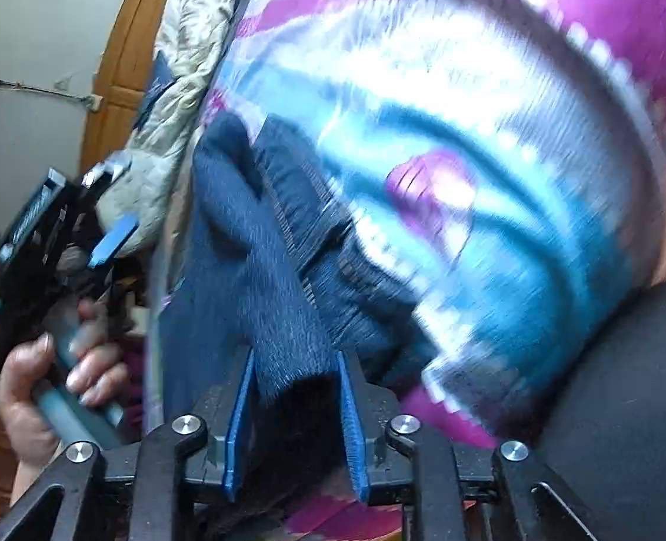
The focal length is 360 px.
How far is pixel [130, 309] from where the picture was taken (m)? 1.414m
distance camera pixel [432, 462]
Measure in m. 0.067m
Pixel [535, 311] and pixel [145, 145]: which of them is farther from the lens? pixel [145, 145]
Tell me how far into the scene pixel [379, 441] sits, measured from the camera. Measure in m. 0.077m
Quick one: depth of pixel [148, 40] (m)? 1.201m
Guess how far pixel [133, 111] is from the lens. Measure in m. 1.364m
